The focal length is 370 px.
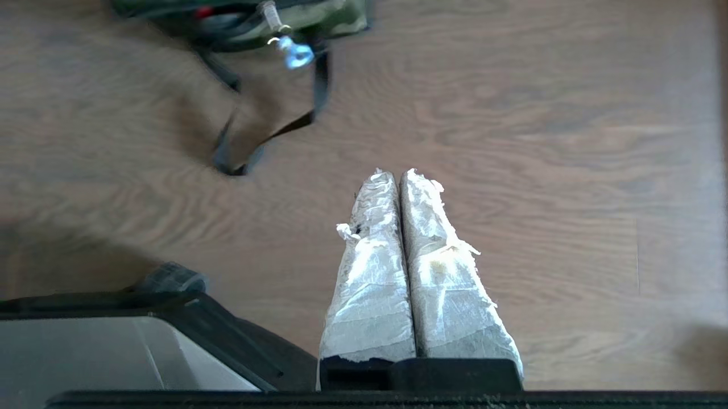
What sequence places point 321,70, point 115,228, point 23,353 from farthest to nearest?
point 115,228
point 321,70
point 23,353

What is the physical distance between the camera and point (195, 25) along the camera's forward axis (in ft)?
1.419

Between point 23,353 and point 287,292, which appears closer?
point 23,353

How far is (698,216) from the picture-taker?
542mm

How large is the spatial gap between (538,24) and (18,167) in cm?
86.4

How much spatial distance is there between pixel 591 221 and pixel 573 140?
0.413 feet

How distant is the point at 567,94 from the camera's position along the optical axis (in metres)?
0.541

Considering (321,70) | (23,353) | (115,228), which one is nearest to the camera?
(23,353)

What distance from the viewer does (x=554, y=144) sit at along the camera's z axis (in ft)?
1.792

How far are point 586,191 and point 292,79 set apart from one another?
47.9 centimetres

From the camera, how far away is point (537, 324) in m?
0.563

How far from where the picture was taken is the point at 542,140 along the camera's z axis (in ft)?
1.794

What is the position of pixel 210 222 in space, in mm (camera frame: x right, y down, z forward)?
(-250, 23, 592)

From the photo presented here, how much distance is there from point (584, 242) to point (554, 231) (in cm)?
4.7

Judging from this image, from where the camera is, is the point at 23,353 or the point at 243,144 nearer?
the point at 23,353

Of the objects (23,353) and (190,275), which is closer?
(23,353)

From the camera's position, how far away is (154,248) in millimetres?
601

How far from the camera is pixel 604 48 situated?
534mm

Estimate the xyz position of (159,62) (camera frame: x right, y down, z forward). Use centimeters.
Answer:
(-33.0, -23.3, 58.2)

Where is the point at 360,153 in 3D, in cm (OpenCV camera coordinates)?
(-0.8, -8.4, 56.9)

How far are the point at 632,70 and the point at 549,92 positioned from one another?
122 millimetres

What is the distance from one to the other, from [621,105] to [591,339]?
14.03 inches

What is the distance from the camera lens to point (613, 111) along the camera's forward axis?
538 millimetres
